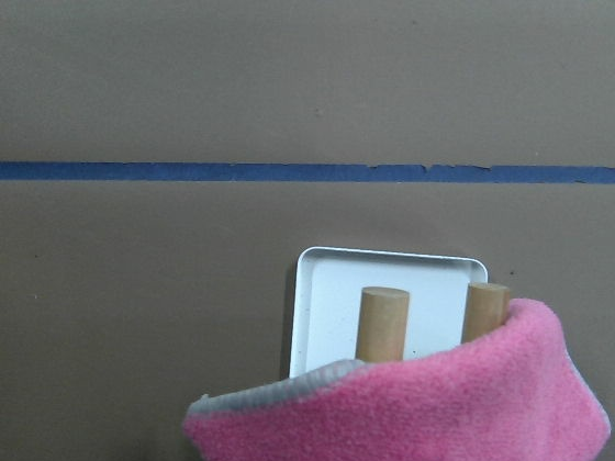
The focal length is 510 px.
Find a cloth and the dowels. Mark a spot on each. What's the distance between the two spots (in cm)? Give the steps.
Cloth: at (406, 439), depth ~ 15.4 cm
Dowels: at (382, 325), depth ~ 15.2 cm
Difference in the image plane ~ 3.5 cm
Depth difference = 15.4 - 15.2 = 0.2 cm
Total distance = sqrt(difference in the image plane**2 + depth difference**2) = sqrt(3.5**2 + 0.2**2) = 3.5 cm
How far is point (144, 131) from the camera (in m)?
0.28
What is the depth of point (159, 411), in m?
0.29
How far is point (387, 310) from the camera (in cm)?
15.2
